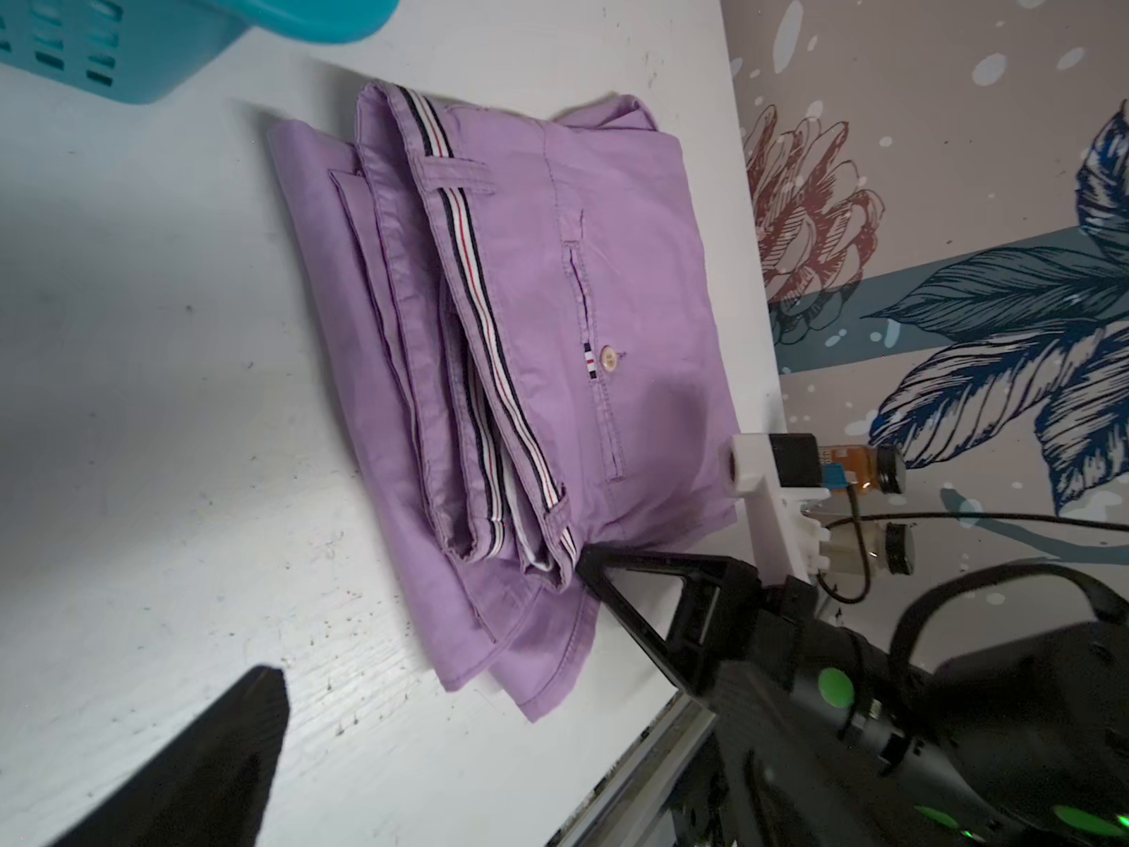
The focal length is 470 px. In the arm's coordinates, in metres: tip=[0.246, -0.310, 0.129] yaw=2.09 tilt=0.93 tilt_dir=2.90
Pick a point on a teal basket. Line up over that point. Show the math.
Teal basket: pixel (119, 48)
Going straight down, the gripper lands at: (297, 595)
Gap right in the image: about -0.068 m
Gap up in the image: about 0.146 m
Image right, in the arm's axes = (cos(yaw), sin(yaw)) = (cos(2.09), sin(2.09)) = (-0.496, 0.868)
Image up, in the arm's axes = (-sin(yaw), cos(yaw)) = (-0.868, -0.496)
Move = gap right * image right + gap up * image up = -0.068 * (-0.496, 0.868) + 0.146 * (-0.868, -0.496) = (-0.093, -0.131) m
Target = tip + move = (0.246, -0.310) + (-0.093, -0.131) = (0.153, -0.441) m
Length of the move = sqrt((-0.093)^2 + (-0.131)^2) = 0.161 m
Lined up before the move (within 0.02 m)? 0.161 >= 0.02, so no
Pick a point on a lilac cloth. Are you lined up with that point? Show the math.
Lilac cloth: pixel (500, 239)
Going straight down, the gripper lands at: (297, 595)
Gap right in the image: about 0.076 m
Gap up in the image: about 0.149 m
Image right, in the arm's axes = (cos(yaw), sin(yaw)) = (cos(2.09), sin(2.09)) = (-0.496, 0.868)
Image up, in the arm's axes = (-sin(yaw), cos(yaw)) = (-0.868, -0.496)
Move = gap right * image right + gap up * image up = 0.076 * (-0.496, 0.868) + 0.149 * (-0.868, -0.496) = (-0.167, -0.008) m
Target = tip + move = (0.246, -0.310) + (-0.167, -0.008) = (0.079, -0.318) m
Length of the move = sqrt((-0.167)^2 + (-0.008)^2) = 0.167 m
Lined up (within 0.02 m)? 0.167 >= 0.02, so no
